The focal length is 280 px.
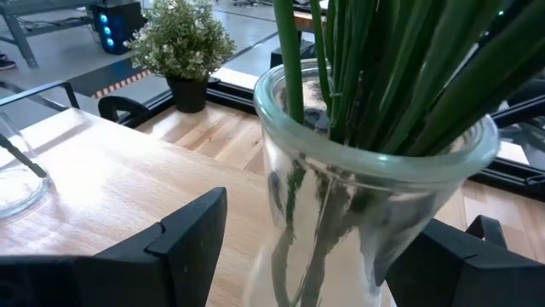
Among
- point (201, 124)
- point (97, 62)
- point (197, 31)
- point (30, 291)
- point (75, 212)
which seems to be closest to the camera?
point (30, 291)

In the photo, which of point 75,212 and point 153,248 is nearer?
point 153,248

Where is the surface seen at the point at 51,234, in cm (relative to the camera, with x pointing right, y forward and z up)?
(-14.8, 18.1, -5.2)

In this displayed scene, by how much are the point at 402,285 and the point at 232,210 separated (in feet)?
0.48

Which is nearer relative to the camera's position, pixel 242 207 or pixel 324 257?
pixel 324 257

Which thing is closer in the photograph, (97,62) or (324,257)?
(324,257)

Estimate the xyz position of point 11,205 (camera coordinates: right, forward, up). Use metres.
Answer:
(-0.182, 0.189, -0.034)

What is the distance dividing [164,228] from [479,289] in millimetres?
72

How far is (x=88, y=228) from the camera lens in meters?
0.19

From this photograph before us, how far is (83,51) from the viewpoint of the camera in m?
3.00

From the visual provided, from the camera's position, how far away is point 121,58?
2.92 meters

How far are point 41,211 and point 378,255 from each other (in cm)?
23.0

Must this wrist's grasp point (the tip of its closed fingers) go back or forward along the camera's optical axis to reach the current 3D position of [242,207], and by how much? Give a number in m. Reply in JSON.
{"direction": "forward", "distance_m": 0.103}

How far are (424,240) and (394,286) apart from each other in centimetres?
2.4

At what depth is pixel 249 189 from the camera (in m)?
0.23

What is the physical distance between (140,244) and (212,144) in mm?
483

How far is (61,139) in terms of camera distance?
0.26m

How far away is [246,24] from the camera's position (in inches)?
157.40

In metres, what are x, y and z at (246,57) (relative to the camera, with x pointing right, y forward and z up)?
(-0.304, 2.971, 1.057)

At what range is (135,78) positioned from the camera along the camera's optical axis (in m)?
2.54

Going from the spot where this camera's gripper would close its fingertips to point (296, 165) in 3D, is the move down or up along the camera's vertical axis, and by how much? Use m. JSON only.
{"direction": "up", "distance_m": 0.017}

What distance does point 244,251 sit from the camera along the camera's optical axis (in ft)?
0.60

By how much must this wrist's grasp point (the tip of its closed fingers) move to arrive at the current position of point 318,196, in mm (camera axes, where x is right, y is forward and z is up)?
(-1, -51, 10)

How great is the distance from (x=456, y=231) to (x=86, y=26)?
15.458ft

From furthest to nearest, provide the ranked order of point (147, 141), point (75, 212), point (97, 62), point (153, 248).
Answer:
point (97, 62) → point (147, 141) → point (75, 212) → point (153, 248)

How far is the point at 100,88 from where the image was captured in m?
2.35

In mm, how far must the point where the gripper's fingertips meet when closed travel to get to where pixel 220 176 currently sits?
140
